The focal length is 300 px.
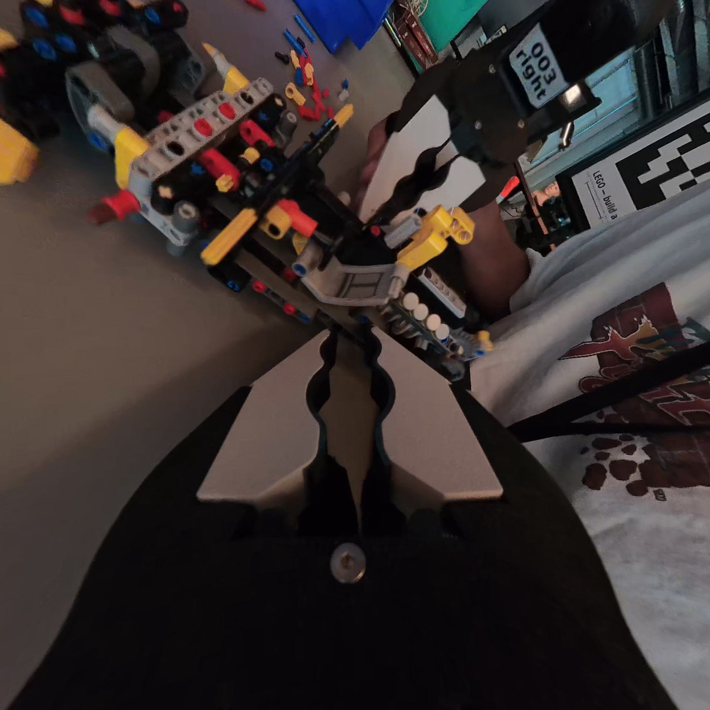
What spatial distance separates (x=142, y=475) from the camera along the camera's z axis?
0.097m

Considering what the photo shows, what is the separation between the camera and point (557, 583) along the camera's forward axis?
5.0cm

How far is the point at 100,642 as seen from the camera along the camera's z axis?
0.138ft

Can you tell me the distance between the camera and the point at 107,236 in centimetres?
11.2

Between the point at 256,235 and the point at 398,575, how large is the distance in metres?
0.121

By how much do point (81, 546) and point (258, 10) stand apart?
1.229ft

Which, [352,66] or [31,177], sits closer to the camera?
[31,177]

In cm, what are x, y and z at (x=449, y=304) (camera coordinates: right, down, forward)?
(4.8, -2.5, 14.9)

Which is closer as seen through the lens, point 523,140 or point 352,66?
point 523,140

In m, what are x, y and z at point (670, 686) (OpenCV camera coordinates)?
(0.156, 0.164, 0.147)

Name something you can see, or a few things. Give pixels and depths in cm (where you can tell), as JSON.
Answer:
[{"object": "counter", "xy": [96, 365], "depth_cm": 9.8}, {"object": "model", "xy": [292, 238]}]

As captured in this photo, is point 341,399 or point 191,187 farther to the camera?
point 341,399

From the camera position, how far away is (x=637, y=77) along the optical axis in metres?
4.736

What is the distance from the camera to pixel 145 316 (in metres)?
0.113

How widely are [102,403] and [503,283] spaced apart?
1.444ft

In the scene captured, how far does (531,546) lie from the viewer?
0.182 ft

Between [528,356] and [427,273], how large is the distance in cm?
21.6

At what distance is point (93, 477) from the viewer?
0.089 meters
